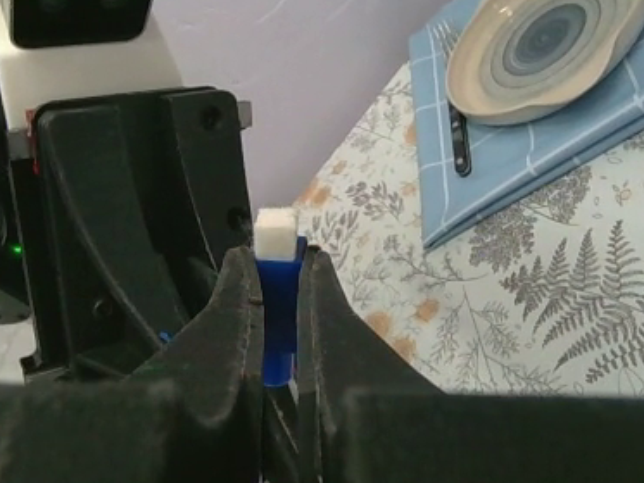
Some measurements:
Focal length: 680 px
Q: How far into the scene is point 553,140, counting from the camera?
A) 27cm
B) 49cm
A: B
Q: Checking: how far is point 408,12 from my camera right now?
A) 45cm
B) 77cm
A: B
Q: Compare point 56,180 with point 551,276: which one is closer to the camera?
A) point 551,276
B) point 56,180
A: B
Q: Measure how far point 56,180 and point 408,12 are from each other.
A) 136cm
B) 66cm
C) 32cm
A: B
